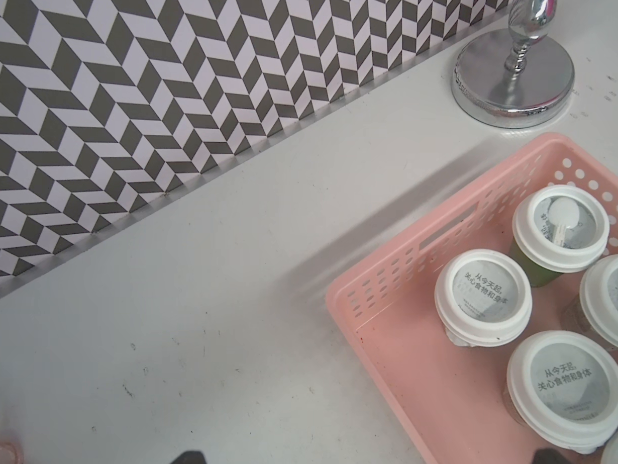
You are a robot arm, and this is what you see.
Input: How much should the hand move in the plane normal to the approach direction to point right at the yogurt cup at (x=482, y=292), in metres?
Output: Right: 0.107 metres; down: 0.052 metres
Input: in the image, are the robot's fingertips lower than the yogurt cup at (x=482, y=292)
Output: Yes
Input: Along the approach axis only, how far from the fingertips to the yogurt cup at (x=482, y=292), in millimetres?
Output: 166 millimetres
